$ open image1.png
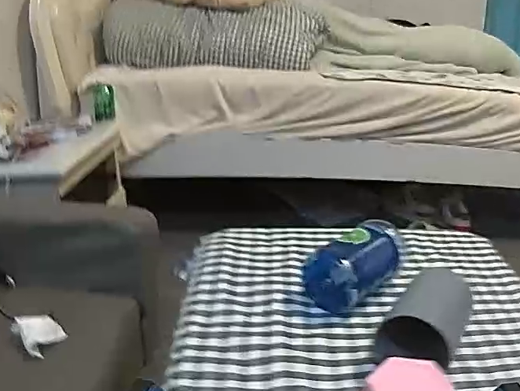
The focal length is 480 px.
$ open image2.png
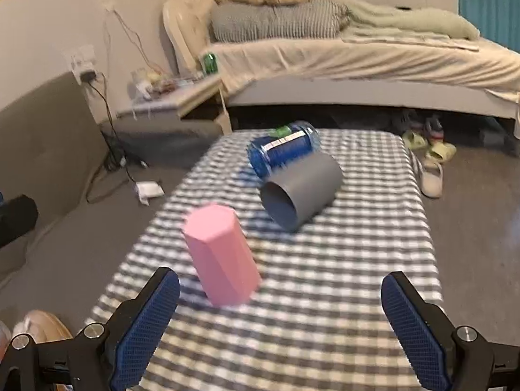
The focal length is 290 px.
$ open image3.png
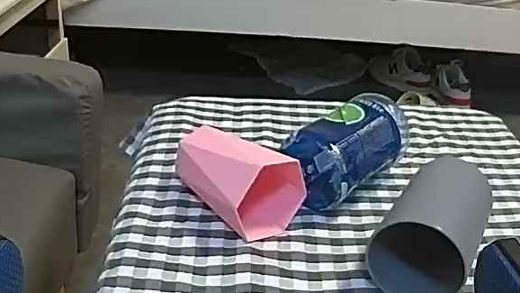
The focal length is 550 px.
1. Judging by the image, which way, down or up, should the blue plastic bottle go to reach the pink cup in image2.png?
down
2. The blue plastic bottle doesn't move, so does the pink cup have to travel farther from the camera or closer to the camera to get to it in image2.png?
farther
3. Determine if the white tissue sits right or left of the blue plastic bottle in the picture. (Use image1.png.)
left
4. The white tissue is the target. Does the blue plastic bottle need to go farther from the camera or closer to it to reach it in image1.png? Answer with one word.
farther
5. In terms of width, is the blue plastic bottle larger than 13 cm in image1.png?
no
